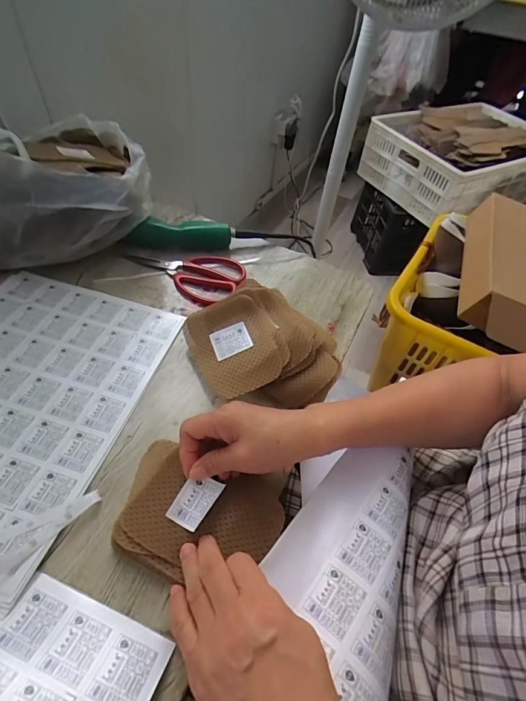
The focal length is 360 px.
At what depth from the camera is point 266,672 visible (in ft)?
0.683

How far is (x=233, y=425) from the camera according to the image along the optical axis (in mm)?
312

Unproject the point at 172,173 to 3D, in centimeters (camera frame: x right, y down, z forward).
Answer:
(-35.3, -68.6, 141.6)

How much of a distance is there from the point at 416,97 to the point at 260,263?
1725 mm

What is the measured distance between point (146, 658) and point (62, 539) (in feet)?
0.394

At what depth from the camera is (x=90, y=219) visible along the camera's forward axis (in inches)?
19.88

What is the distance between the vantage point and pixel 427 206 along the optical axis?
4.085 feet

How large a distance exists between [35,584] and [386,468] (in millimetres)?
321

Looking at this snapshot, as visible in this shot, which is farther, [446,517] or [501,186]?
[501,186]

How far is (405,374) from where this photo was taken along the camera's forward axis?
0.905 m

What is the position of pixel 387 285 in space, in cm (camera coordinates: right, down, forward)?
(53.3, -27.9, 156.6)

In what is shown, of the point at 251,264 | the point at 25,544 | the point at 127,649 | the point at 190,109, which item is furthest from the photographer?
the point at 190,109

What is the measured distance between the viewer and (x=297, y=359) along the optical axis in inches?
16.81

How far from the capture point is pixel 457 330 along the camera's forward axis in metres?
0.903

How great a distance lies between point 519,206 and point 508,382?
0.737 metres

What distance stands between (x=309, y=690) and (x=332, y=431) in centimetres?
16.7

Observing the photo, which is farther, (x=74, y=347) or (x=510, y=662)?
(x=74, y=347)

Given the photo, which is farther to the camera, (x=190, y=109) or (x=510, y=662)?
(x=190, y=109)

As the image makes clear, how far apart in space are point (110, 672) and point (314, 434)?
224 millimetres

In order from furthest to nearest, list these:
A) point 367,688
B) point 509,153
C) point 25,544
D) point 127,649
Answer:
point 509,153 > point 25,544 > point 127,649 > point 367,688

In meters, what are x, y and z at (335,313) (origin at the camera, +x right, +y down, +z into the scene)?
(0.107, -0.054, 0.535)

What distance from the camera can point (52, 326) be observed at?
47.3cm

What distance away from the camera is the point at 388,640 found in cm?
26.4
